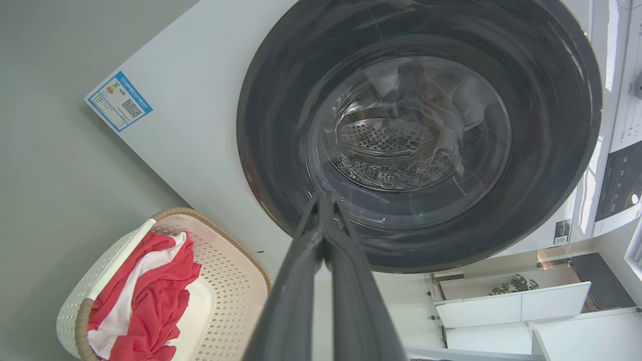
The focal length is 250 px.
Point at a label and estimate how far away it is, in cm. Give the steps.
Position in the image: (117, 101)
Endpoints: (104, 85), (134, 121)
Span in pixels = √((134 - 104)² + (121 - 85)²) = 47 px
Real span ≈ 7.4 cm
Depth = focal length · real span / span in pixels = 250 · 7.4 / 47 = 39.4 cm
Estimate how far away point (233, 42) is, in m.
0.319
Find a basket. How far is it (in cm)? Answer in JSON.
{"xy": [230, 289], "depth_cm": 51.5}
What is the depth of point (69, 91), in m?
0.393
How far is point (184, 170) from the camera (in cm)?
46.6
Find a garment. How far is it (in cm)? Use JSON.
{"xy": [139, 307], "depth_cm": 34.5}
